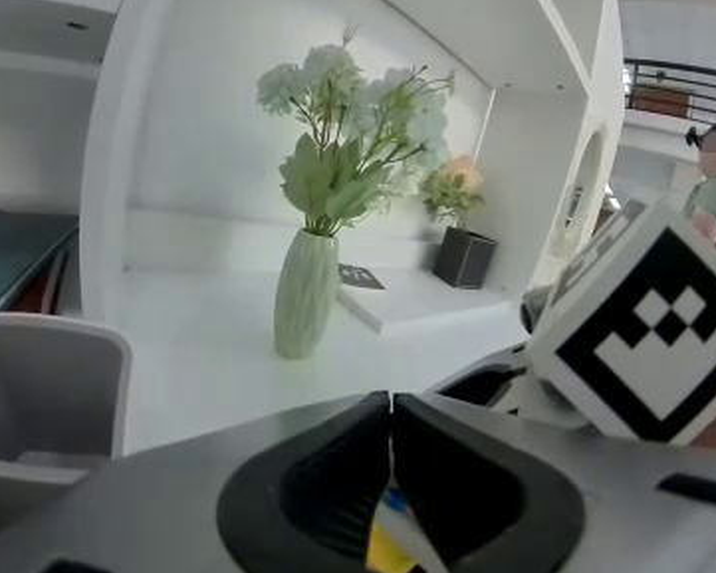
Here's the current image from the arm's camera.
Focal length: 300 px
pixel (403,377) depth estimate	0.31 m
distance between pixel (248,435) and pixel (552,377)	0.09 m
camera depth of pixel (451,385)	0.18 m
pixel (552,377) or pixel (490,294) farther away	pixel (490,294)
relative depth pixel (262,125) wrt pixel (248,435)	0.31 m
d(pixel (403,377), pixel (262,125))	0.38 m
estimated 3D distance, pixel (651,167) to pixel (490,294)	4.32 m
